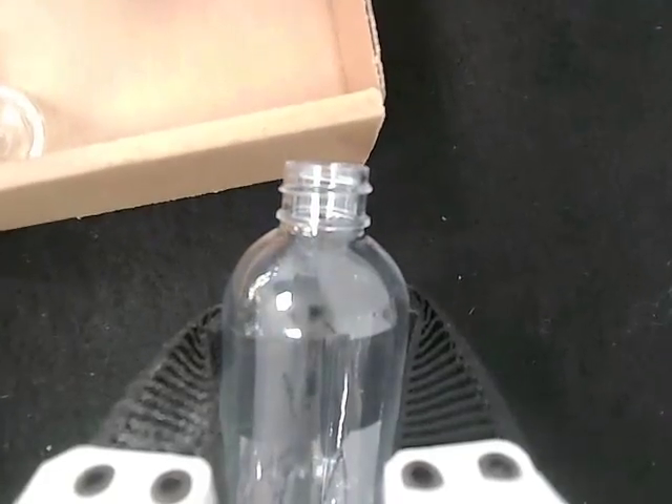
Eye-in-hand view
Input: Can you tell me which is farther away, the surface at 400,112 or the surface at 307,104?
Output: surface at 400,112
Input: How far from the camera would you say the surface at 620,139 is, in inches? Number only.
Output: 6.6
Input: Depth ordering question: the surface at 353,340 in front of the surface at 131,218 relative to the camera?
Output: yes
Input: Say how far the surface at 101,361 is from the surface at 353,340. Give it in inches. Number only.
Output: 4.2
